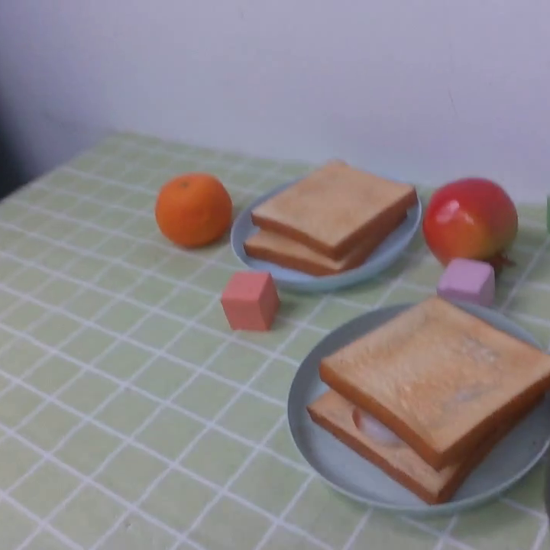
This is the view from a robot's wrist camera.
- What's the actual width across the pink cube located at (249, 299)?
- 0.051m
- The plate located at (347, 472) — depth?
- 0.458m
